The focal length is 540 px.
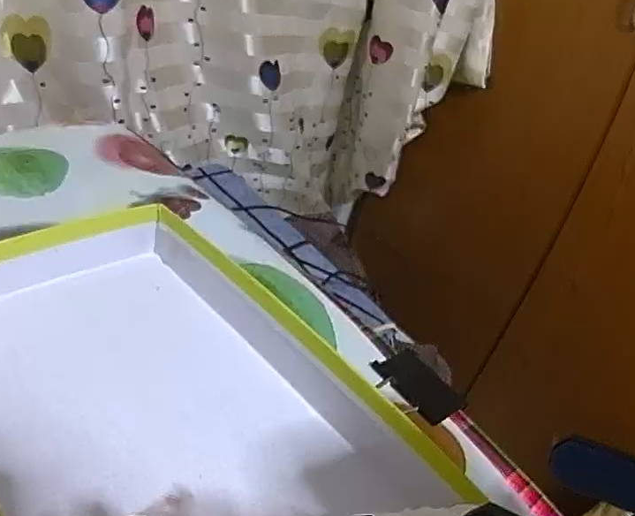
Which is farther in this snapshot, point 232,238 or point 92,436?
point 232,238

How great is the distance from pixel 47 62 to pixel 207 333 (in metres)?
0.465

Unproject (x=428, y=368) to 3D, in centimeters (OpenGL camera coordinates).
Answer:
(6.4, -6.1, -30.2)

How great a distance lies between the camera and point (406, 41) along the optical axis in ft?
2.688

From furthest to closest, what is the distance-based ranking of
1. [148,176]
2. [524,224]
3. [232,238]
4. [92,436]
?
[524,224] > [148,176] > [232,238] > [92,436]

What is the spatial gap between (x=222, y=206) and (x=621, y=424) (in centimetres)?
77.5

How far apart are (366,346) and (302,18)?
0.618 m

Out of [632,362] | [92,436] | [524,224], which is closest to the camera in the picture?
[92,436]

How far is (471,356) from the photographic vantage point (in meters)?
1.012

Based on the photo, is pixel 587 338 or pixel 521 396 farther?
pixel 521 396

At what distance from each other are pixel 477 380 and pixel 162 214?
84.8 cm

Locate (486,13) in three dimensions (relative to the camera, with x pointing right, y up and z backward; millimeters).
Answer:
(290, 427, -835)

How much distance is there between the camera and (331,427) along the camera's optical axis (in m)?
0.242

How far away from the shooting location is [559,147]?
816 mm

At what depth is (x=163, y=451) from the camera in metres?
0.206

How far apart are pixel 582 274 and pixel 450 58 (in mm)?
407

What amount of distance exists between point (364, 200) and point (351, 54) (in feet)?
1.052

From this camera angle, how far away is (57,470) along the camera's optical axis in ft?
0.601

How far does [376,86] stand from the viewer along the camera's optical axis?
2.886 ft

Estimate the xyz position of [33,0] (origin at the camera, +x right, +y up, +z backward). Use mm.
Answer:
(-292, 306, -499)

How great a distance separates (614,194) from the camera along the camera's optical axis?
762 millimetres

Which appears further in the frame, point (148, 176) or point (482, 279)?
point (482, 279)

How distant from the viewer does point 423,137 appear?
0.986m
